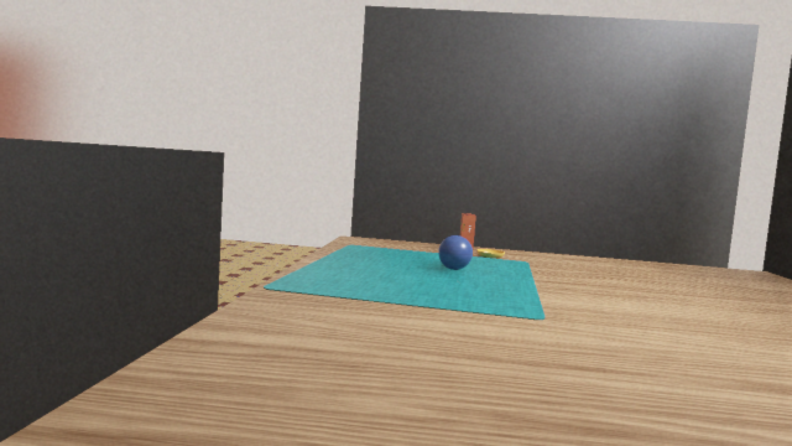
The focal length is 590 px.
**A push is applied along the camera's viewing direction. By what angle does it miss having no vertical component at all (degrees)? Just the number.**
6

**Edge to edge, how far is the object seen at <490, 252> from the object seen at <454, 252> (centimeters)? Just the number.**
14.2

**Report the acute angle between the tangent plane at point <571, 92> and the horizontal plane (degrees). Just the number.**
90

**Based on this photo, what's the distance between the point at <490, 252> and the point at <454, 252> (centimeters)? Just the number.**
24.3

